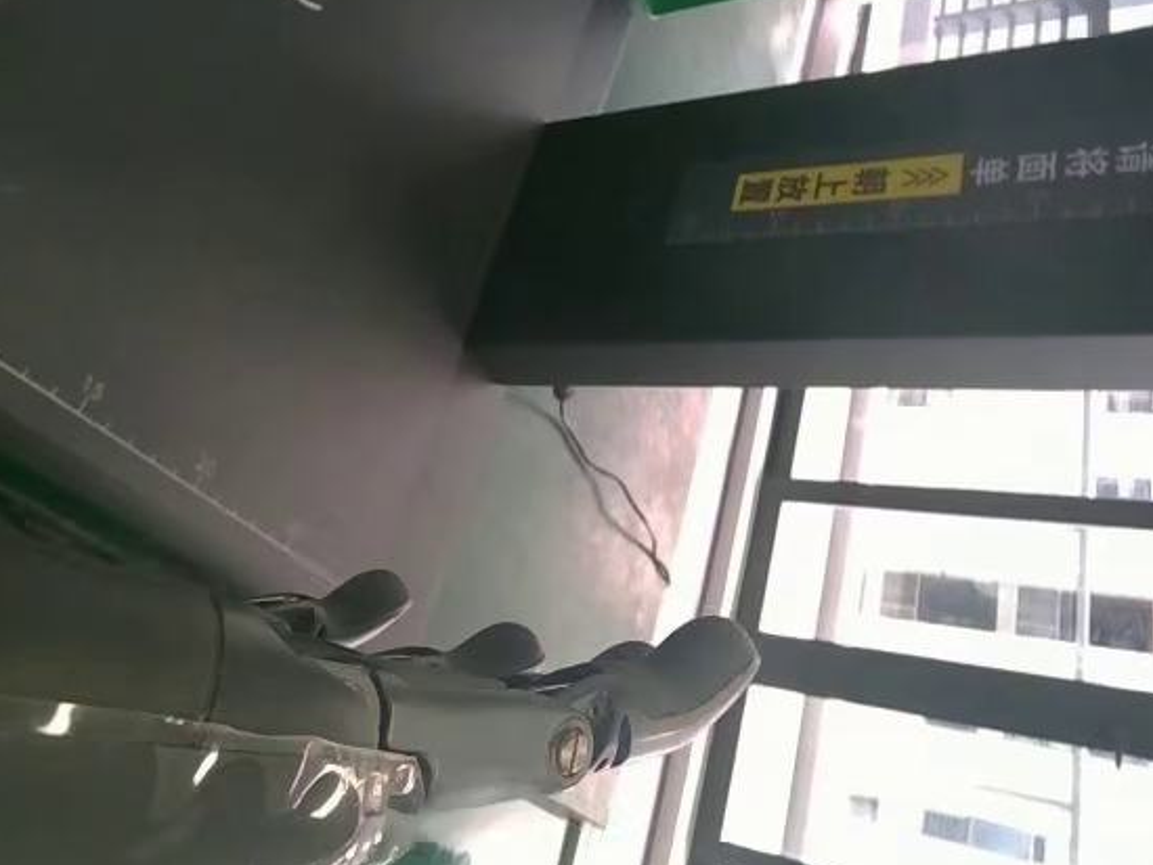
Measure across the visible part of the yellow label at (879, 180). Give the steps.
Real size ≈ 9.2 cm
Edge pixels: (735, 194), (963, 173)
Apparent size = √((963 - 735)² + (194 - 173)²) = 229 px
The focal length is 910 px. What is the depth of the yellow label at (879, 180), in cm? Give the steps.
Distance = focal length × real size / apparent size = 910 × 9.2 / 229 = 36.6 cm
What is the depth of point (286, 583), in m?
0.335
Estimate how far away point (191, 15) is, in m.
0.294
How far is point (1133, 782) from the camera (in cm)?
255.0
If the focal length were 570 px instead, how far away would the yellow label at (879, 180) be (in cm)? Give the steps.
Distance = focal length × real size / apparent size = 570 × 9.2 / 229 = 22.9 cm
